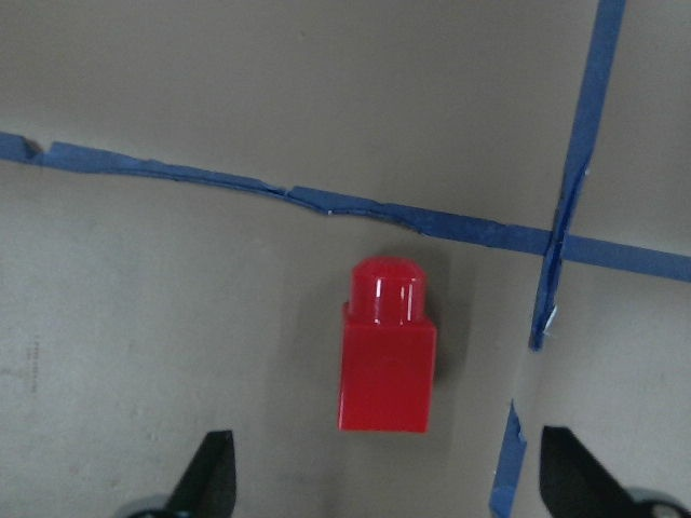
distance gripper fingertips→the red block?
34 mm from the fingertips.
